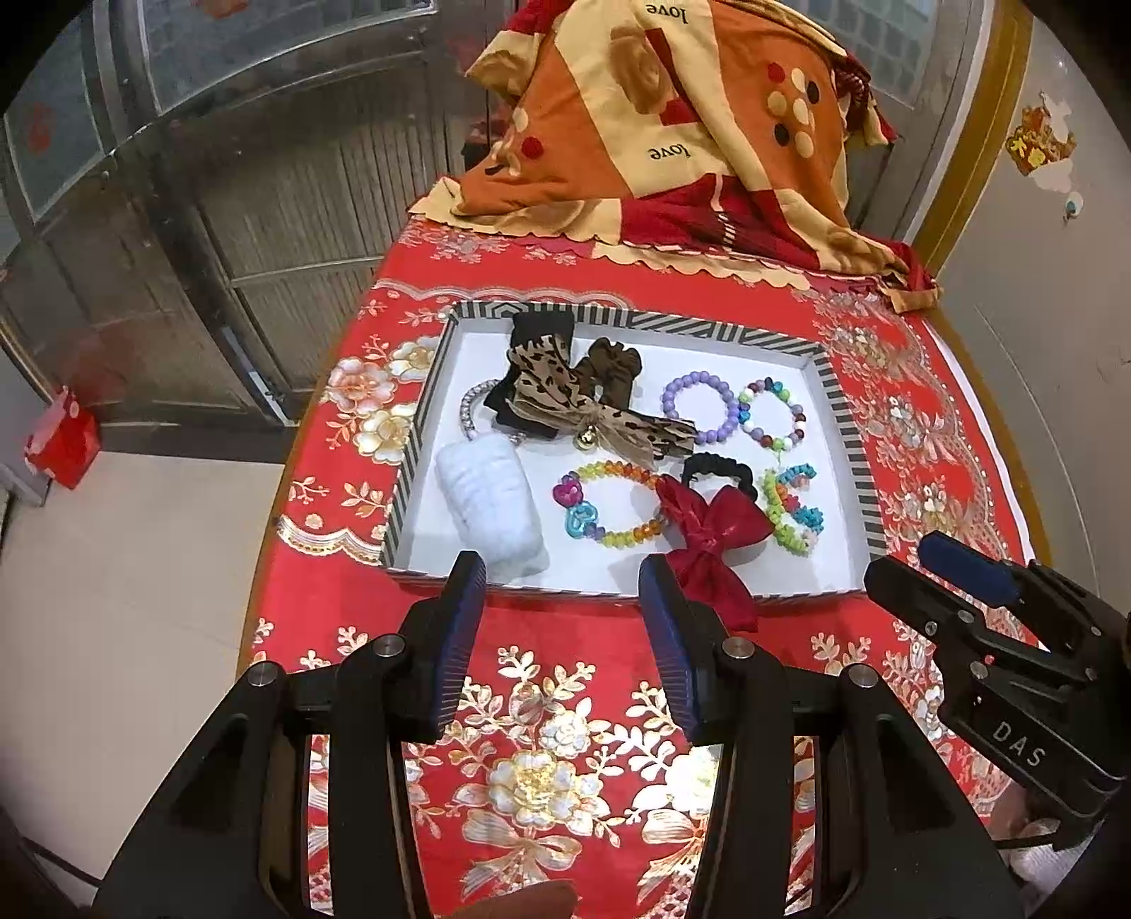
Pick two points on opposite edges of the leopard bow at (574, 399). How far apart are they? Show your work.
True span ≈ 12.5 cm
Edges: (508, 356), (662, 457)
Span in the image = √((662 − 508)² + (457 − 356)²) = 184 px
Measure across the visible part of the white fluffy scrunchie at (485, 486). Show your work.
True span ≈ 8.5 cm
Edges: (469, 440), (514, 576)
Span in the image = √((514 − 469)² + (576 − 440)²) = 143 px
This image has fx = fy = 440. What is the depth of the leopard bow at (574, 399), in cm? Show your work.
Depth = focal length × true span / span in the image = 440 × 12.5 / 184 = 29.9 cm
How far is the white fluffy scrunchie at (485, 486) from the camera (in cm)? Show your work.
Depth = focal length × true span / span in the image = 440 × 8.5 / 143 = 26.2 cm
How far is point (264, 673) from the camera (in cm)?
6.5
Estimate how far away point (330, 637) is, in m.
0.231
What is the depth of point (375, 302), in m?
0.369
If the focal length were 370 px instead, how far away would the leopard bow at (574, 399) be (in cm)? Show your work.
Depth = focal length × true span / span in the image = 370 × 12.5 / 184 = 25.1 cm
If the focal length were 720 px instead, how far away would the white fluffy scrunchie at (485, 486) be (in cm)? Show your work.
Depth = focal length × true span / span in the image = 720 × 8.5 / 143 = 42.8 cm
